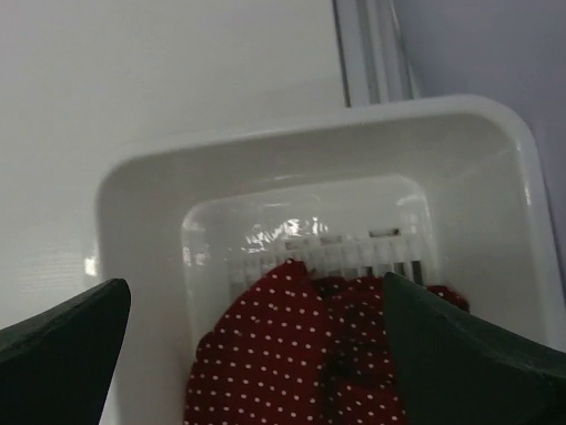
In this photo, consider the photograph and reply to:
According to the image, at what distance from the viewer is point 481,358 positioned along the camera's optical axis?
0.079m

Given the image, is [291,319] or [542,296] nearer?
[542,296]

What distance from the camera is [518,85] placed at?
27.8cm

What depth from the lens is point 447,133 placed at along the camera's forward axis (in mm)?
311

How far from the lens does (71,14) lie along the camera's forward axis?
469 millimetres

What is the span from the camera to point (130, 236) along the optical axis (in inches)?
12.53

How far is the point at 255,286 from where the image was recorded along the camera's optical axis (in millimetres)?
381

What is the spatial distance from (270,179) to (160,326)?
159 mm

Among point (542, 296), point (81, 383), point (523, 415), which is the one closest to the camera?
point (523, 415)

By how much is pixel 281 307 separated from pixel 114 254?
0.474 feet

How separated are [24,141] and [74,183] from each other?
7.5 cm

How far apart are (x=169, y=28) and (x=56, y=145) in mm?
172

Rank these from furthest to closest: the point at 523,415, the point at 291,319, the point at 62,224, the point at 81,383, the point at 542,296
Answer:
1. the point at 62,224
2. the point at 291,319
3. the point at 542,296
4. the point at 81,383
5. the point at 523,415

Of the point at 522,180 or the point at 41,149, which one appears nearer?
the point at 522,180

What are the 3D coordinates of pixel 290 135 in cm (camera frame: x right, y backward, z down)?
(0.4, -28.9, -5.0)

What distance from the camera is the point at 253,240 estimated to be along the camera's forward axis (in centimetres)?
42.5

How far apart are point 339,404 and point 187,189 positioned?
0.729ft

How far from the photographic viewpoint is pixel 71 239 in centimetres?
44.7

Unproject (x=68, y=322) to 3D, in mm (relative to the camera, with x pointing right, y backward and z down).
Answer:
(-51, -100, 26)

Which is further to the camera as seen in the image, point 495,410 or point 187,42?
point 187,42

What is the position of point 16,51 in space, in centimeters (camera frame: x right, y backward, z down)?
(-29.1, -47.1, -17.5)

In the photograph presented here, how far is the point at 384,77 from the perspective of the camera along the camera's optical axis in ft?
1.445

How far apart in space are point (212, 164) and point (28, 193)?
0.828 ft
